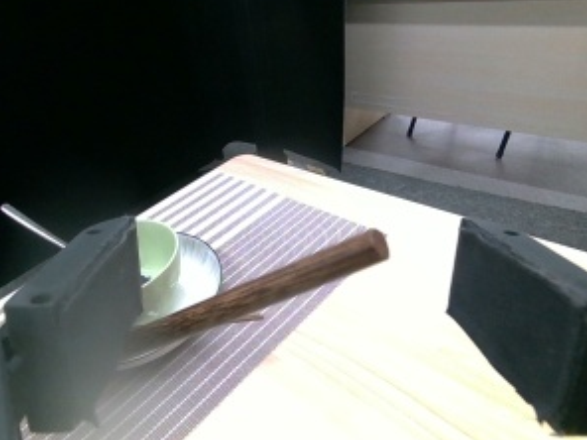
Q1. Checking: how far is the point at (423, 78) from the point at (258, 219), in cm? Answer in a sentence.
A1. The vector from the point at (423, 78) to the point at (258, 219) has a length of 128.5cm.

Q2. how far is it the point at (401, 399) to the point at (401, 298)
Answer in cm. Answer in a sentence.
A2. distance from the point at (401, 399) to the point at (401, 298) is roughly 10.3cm

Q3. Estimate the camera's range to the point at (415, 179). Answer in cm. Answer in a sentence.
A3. From the look of it, the point at (415, 179) is 179.8cm from the camera.

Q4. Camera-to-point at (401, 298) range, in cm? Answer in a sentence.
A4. The distance between the lens and the point at (401, 298) is 40.7cm.

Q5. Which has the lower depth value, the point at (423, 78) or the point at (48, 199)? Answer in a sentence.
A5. When the point at (423, 78) and the point at (48, 199) are compared by distance to the camera, the closer is the point at (48, 199).

